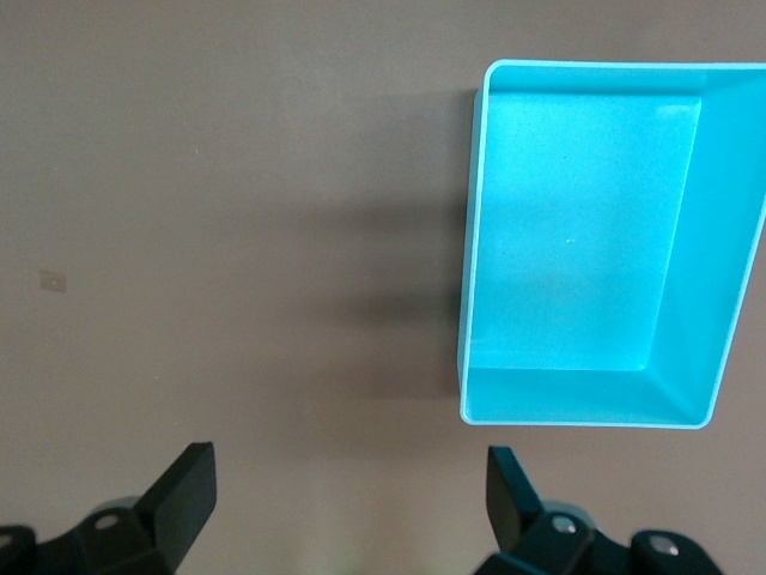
To point the jaws dead-on at the blue box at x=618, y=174, how much should they move horizontally and vertically in the gripper's own frame? (in centimeters) Answer in JSON. Use signs: + is left and down. -> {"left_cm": -25.1, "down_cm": -14.1}
Tell me the distance from the viewpoint to the blue box. (in centimeters) Answer in JSON. -> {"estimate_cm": 47.0}
